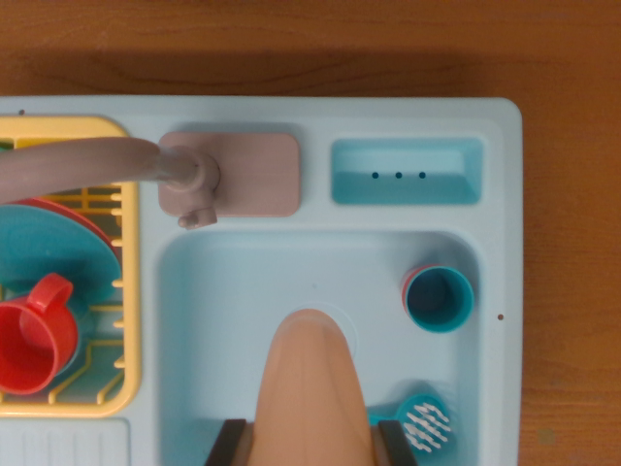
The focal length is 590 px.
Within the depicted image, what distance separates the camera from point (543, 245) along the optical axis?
1.527 feet

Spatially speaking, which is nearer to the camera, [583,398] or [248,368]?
[248,368]

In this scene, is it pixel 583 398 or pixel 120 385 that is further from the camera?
pixel 583 398

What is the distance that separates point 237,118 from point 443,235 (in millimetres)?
157

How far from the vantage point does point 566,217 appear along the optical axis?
1.523 feet

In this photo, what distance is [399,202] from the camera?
380mm

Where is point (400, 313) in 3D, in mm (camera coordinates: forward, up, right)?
(427, -53, 62)

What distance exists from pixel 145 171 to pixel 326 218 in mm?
148

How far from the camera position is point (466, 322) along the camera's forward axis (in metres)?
0.39

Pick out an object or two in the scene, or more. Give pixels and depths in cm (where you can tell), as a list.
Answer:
- teal cup [439, 300]: 41.0 cm
- wooden table [563, 58]: 45.6 cm
- soap tray [408, 173]: 40.4 cm
- grey faucet [97, 162]: 21.0 cm
- peach-coloured bottle [310, 379]
- pale blue sink basin [224, 291]: 42.8 cm

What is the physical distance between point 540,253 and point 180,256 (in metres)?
0.28

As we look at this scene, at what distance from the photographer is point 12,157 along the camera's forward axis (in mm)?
193

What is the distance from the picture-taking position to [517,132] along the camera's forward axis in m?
0.36

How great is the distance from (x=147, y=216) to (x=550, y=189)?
30.3cm

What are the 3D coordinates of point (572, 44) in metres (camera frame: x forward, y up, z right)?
(0.456, 0.149, 0.197)

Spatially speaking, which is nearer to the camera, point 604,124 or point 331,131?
point 331,131

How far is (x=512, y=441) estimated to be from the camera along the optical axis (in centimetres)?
36.9

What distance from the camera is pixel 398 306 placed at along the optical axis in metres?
0.43
